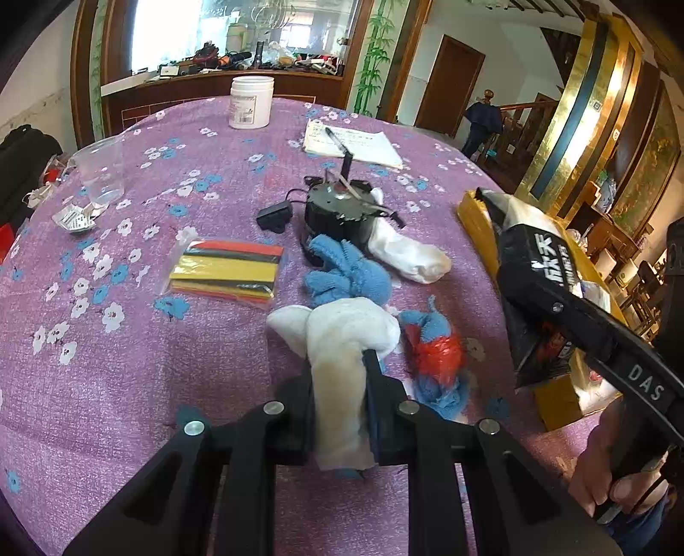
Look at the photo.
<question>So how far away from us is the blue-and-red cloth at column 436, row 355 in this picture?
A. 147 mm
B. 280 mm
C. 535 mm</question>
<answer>A. 147 mm</answer>
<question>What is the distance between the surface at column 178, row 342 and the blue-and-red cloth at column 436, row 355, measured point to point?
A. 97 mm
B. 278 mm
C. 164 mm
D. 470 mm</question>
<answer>C. 164 mm</answer>
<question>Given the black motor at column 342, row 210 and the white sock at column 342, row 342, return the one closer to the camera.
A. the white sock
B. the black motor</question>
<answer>A. the white sock</answer>
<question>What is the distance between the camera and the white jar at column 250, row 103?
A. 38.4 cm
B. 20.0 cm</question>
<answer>A. 38.4 cm</answer>
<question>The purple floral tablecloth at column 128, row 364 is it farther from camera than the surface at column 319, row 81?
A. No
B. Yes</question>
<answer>A. No</answer>
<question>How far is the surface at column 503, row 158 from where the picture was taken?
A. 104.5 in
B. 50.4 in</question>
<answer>A. 104.5 in</answer>
